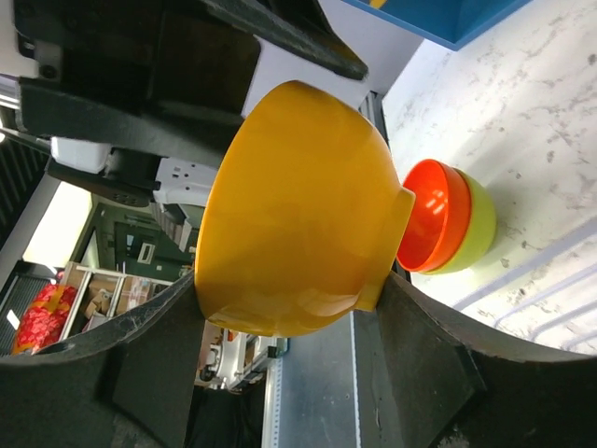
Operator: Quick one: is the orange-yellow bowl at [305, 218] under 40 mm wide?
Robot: No
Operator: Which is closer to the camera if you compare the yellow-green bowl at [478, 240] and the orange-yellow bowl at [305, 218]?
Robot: The orange-yellow bowl
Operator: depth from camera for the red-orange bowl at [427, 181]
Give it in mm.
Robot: Roughly 380 mm
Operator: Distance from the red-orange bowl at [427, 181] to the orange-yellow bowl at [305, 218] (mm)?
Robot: Roughly 299 mm
